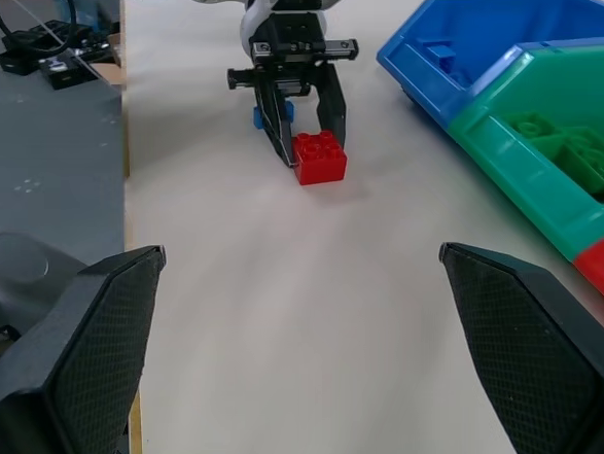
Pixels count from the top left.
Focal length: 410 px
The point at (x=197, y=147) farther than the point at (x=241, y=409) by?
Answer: Depth difference is 13.0 centimeters.
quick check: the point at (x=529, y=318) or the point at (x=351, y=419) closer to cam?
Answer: The point at (x=529, y=318) is in front.
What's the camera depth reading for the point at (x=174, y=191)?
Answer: The camera is 26.2 centimeters from the point at (x=174, y=191).
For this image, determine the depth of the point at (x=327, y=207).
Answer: Looks like 26.1 centimeters.
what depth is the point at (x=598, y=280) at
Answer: Roughly 20.2 centimeters.
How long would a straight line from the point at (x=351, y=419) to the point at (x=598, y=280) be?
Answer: They're about 13.9 centimeters apart.
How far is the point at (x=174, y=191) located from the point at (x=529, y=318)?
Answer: ~23.0 centimeters
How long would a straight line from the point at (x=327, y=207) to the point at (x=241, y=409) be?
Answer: They're about 13.5 centimeters apart.
